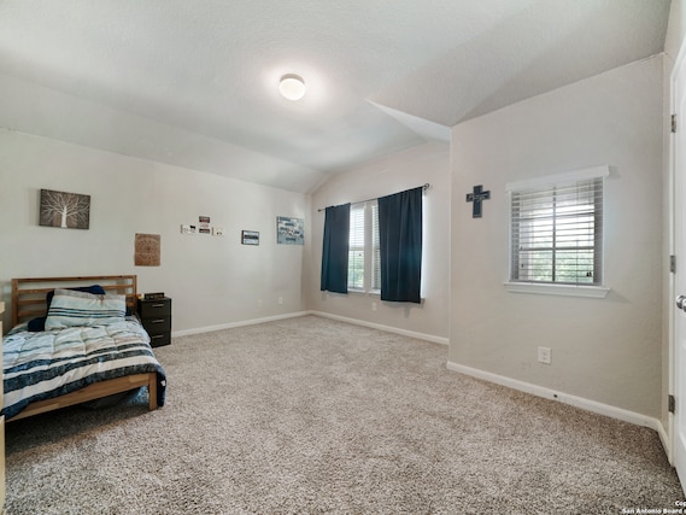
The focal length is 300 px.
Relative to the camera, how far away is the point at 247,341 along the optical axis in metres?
3.78

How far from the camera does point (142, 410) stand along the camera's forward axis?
6.81 feet

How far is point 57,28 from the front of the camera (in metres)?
1.93

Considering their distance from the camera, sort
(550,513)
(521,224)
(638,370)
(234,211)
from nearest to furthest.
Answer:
1. (550,513)
2. (638,370)
3. (521,224)
4. (234,211)

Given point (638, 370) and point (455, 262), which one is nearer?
point (638, 370)

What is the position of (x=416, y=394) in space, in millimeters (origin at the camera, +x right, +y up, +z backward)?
(581, -1093, -2366)

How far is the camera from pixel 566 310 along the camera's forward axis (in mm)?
2235

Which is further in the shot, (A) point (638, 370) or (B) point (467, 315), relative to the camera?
(B) point (467, 315)

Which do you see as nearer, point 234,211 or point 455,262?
point 455,262

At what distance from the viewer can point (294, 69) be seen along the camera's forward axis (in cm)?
236

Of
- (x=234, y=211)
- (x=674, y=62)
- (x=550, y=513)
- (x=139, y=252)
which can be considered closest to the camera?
(x=550, y=513)

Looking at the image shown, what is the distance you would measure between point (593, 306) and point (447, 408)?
1.26 m

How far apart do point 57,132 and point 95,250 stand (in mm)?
1295

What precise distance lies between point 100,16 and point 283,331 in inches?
144

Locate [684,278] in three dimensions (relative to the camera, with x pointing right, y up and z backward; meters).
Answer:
(1.63, -0.10, -1.44)

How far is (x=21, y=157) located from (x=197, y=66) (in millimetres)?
2323

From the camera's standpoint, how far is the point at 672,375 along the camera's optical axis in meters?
1.67

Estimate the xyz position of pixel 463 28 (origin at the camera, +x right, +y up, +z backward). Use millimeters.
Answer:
(778, 1485, -1933)

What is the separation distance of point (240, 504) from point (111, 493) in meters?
0.61

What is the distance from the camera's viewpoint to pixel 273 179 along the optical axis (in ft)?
16.0

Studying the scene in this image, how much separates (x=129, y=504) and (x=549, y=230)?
3.02 m

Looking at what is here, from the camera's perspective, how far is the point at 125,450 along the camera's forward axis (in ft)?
5.40

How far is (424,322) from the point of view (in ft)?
13.0
